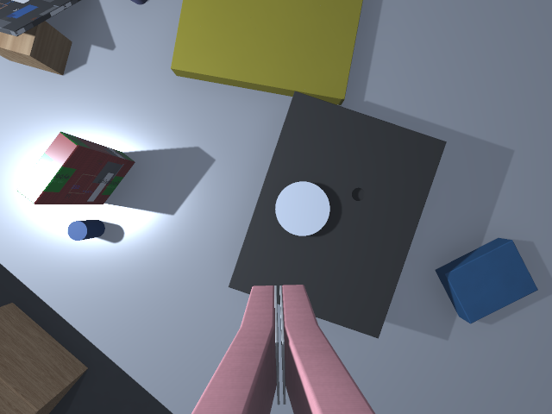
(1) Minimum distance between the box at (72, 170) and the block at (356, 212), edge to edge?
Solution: about 149 millimeters
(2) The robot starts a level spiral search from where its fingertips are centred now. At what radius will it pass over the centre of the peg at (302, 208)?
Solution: about 40 millimeters
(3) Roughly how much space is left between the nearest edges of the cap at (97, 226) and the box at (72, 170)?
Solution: about 18 millimeters
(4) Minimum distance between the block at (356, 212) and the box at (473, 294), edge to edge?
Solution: about 62 millimeters
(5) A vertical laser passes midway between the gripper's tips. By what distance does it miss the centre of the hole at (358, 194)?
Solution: about 87 millimeters
